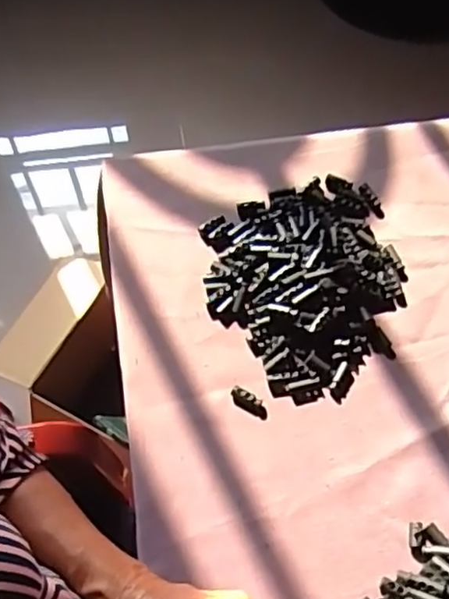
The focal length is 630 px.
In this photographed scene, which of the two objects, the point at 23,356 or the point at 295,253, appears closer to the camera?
the point at 295,253

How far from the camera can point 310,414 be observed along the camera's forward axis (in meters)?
0.470

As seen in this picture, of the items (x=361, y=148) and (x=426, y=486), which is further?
(x=361, y=148)

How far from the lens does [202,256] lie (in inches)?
21.29

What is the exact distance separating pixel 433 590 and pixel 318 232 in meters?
0.291

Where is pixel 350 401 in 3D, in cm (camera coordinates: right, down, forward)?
(9.8, 7.9, 47.4)

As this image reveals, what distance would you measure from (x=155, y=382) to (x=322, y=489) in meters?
0.152

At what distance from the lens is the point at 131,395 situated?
484mm

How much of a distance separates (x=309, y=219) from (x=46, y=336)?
1.631ft

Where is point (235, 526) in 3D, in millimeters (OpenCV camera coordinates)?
(8, 161, 426)

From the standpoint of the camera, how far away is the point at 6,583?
26.8 cm

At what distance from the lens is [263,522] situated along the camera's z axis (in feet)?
1.403

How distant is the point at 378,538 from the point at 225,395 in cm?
15.5

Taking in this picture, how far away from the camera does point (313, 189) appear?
1.847 ft

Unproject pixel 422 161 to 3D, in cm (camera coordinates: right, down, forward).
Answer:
(17.9, -12.1, 58.6)

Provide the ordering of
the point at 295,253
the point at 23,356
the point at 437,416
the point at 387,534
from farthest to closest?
1. the point at 23,356
2. the point at 295,253
3. the point at 437,416
4. the point at 387,534

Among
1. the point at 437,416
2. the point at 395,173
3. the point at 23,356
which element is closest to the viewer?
the point at 437,416

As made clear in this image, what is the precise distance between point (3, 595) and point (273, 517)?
21.6 cm

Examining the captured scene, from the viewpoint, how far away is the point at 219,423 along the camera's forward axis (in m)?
0.464

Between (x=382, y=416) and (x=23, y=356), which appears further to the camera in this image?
(x=23, y=356)

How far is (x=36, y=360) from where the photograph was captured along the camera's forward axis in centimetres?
87.9

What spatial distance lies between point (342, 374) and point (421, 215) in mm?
173

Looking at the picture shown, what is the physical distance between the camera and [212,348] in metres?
0.503
